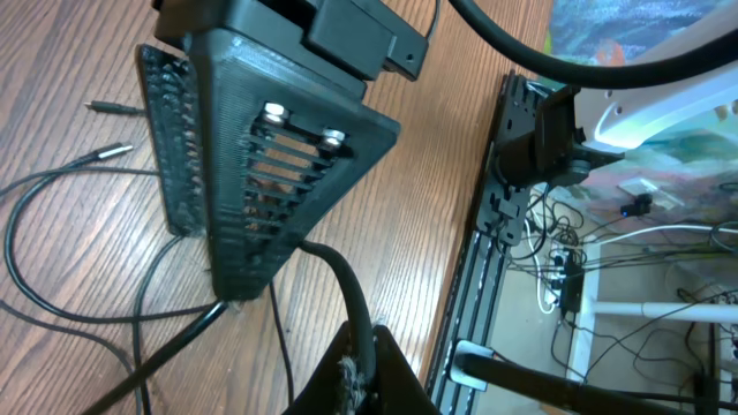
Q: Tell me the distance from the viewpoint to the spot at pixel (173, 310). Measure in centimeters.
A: 34.3 cm
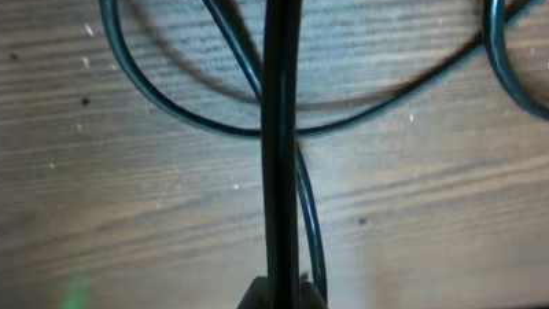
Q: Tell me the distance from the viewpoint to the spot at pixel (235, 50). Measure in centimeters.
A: 11.5 cm
